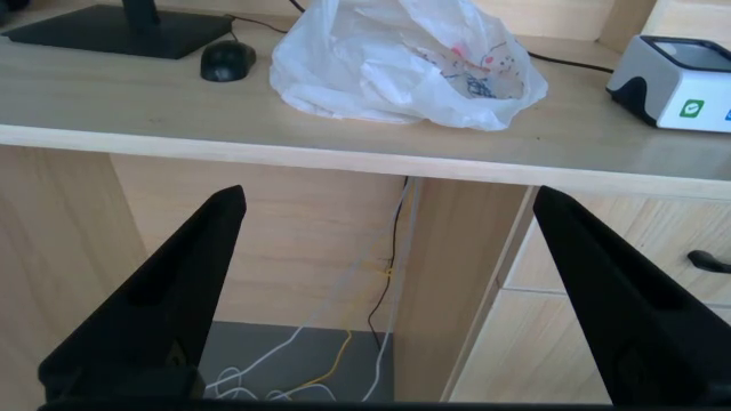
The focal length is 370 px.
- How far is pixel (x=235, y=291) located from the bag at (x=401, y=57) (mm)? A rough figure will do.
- roughly 976 mm
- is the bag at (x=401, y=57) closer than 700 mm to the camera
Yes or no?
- yes
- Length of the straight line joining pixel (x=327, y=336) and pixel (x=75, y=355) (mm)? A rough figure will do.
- roughly 1132 mm
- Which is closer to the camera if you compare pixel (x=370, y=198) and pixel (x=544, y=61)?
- pixel (x=544, y=61)
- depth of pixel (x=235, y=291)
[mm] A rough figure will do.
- roughly 1100 mm
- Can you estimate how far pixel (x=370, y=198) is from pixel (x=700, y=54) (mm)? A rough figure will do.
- roughly 606 mm
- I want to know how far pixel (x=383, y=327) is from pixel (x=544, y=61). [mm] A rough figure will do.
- roughly 860 mm
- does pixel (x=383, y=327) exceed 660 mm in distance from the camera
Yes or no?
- yes
